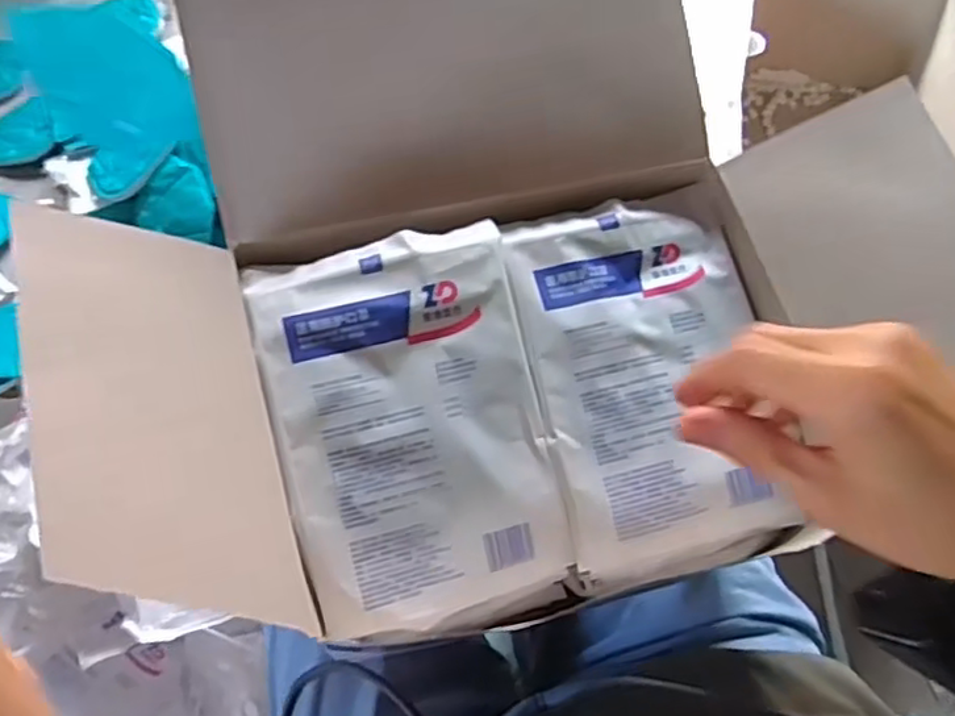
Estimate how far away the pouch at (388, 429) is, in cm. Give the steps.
Opposite edges: (367, 245), (459, 631)
Actual size ≈ 19.3 cm
Apparent size = √((459 − 367)² + (631 − 245)²) = 397 px
Focal length ≈ 780 px
Depth = focal length × actual size / apparent size = 780 × 19.3 / 397 = 37.9 cm
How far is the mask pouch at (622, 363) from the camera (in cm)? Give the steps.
Opposite edges: (614, 202), (701, 571)
Actual size ≈ 19.8 cm
Apparent size = √((701 − 614)² + (571 − 202)²) = 379 px
Depth = focal length × actual size / apparent size = 780 × 19.8 / 379 = 40.7 cm
